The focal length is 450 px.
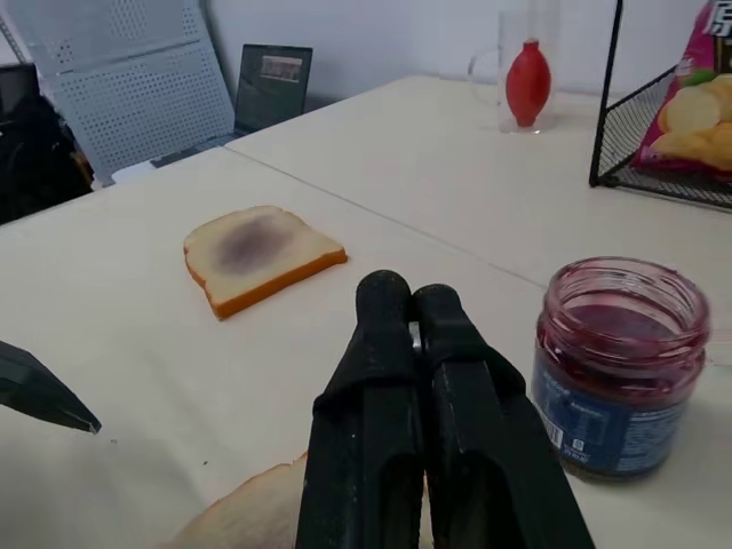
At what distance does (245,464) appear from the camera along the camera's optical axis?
223 mm

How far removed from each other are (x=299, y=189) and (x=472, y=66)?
0.405m

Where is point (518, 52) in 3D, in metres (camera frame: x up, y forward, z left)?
(0.246, 0.494, -0.177)

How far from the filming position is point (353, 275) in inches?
13.56

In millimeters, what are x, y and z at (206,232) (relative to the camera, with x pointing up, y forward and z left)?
(38, 412, 140)

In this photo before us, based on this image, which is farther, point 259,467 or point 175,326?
point 175,326

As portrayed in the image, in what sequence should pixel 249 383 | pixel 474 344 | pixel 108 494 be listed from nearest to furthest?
pixel 474 344
pixel 108 494
pixel 249 383

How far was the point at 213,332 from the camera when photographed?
1.028ft

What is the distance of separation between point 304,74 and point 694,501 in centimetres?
98.6

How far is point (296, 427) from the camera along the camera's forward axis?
236 millimetres

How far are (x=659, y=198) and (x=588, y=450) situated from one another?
0.277 meters

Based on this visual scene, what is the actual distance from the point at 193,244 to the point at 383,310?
13.71 inches

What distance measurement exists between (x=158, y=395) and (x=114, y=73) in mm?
1320

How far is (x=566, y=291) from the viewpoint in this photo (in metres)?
0.173

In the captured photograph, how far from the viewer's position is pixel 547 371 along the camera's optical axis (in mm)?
183

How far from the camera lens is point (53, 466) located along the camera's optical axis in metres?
0.240

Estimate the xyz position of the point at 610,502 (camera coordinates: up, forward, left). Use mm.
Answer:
(-94, 181, -103)

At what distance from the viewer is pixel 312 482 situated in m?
0.061

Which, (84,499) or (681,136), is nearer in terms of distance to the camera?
(84,499)

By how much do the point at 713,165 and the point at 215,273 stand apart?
1.297 ft

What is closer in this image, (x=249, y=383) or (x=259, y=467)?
(x=259, y=467)

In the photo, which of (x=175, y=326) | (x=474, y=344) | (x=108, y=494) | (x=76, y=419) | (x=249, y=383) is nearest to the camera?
(x=474, y=344)

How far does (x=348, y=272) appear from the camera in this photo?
34.7 cm
